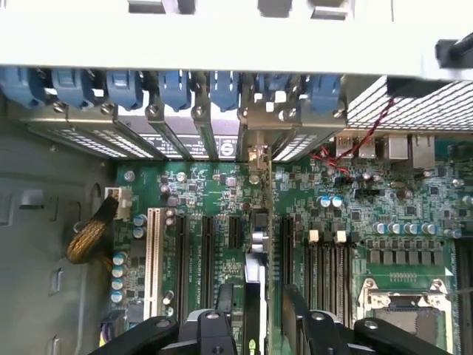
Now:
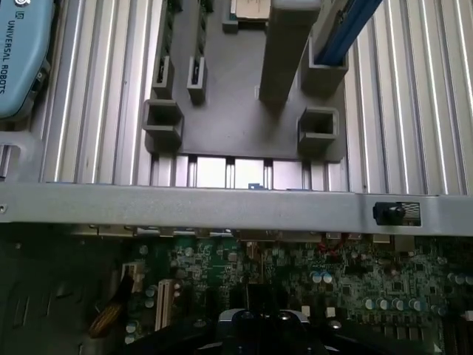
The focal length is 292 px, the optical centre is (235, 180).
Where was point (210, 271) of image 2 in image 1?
[206, 197]
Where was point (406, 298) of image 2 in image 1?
[419, 222]
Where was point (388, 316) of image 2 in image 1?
[399, 242]
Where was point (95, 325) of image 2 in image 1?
[74, 246]
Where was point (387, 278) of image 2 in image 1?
[400, 202]
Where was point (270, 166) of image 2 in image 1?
hidden
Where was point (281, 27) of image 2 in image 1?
out of view
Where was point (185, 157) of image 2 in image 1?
hidden
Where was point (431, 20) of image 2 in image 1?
out of view
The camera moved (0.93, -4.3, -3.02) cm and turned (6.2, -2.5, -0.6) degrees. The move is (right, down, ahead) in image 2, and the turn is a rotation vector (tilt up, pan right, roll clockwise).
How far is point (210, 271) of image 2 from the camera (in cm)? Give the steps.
Same point in image 1: (206, 197)
Lens distortion: small
Without the rotation = (206, 197) rotated by (-6.2, 2.5, 0.6) degrees = (218, 229)
Disparity in y = 229 − 271 = -42 px
Pixels from centre = 229 − 180 = 49 px
Depth = (focal length × move down − pixels from centre × move ahead) ÷ disparity = (292 × (-4.3) − 49 × (-3.02)) ÷ (-42) = (-1255.6 − (-147.98)) ÷ (-42) = -1107.62 ÷ (-42) = 26.4 cm
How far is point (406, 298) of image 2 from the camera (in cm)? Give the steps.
Same point in image 1: (419, 222)
Lens distortion: small
Without the rotation = (419, 222) rotated by (-6.2, 2.5, 0.6) degrees = (441, 259)
Disparity in y = 259 − 298 = -39 px
Pixels from centre = 259 − 180 = 79 px
Depth = (focal length × move down − pixels from centre × move ahead) ÷ disparity = (292 × (-4.3) − 79 × (-3.02)) ÷ (-39) = (-1255.6 − (-238.58)) ÷ (-39) = -1017.02 ÷ (-39) = 26.1 cm
